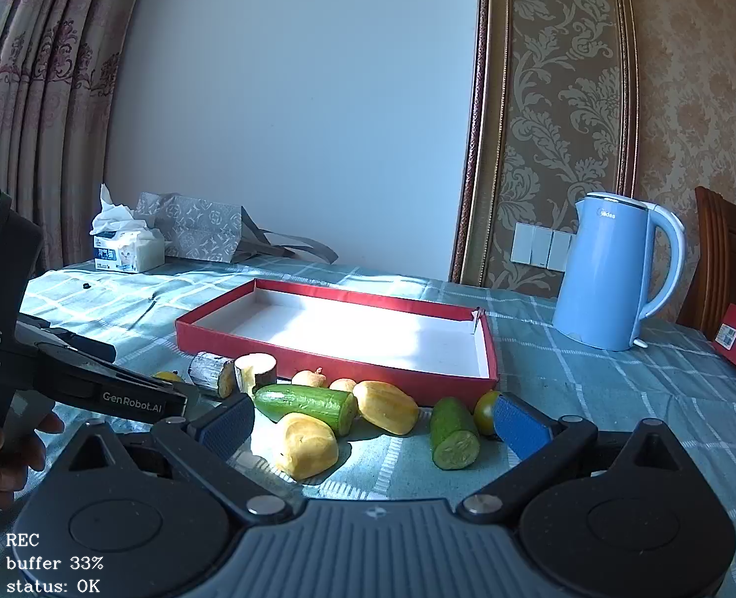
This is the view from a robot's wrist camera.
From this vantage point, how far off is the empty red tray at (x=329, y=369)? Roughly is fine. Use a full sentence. Relative to the camera, the empty red tray at (x=329, y=369) sits at a depth of 31 centimetres.
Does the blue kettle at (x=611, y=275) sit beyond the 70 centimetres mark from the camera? no
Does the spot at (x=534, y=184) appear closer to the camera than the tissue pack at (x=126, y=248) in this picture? no
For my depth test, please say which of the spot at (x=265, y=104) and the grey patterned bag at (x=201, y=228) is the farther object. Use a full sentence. Seen from the camera, of the spot at (x=265, y=104) and the grey patterned bag at (x=201, y=228) the further one is the spot at (x=265, y=104).
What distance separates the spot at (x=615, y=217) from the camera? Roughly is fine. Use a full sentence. The camera depth at the spot at (x=615, y=217) is 45 centimetres.
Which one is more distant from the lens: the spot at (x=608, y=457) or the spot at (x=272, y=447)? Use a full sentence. Looking at the spot at (x=608, y=457) and the spot at (x=272, y=447), the one further back is the spot at (x=272, y=447).
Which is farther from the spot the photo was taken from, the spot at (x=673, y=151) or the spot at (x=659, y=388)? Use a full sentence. From the camera's viewpoint, the farther of the spot at (x=673, y=151) and the spot at (x=659, y=388) is the spot at (x=673, y=151).
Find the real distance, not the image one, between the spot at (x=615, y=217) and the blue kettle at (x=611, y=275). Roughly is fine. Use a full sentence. Between the spot at (x=615, y=217) and the blue kettle at (x=611, y=275), the distance is 9 centimetres.
